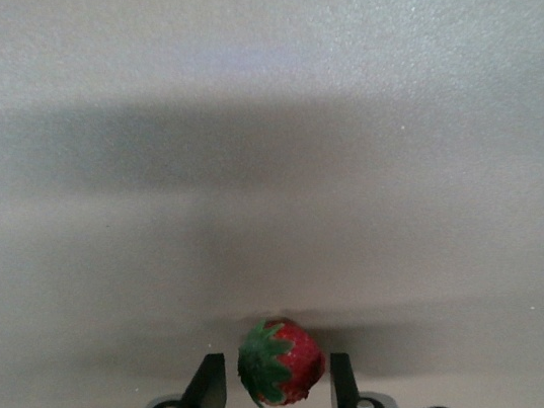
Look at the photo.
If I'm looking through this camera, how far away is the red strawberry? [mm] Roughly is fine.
148 mm.
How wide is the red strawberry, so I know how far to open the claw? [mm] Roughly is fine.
32 mm.
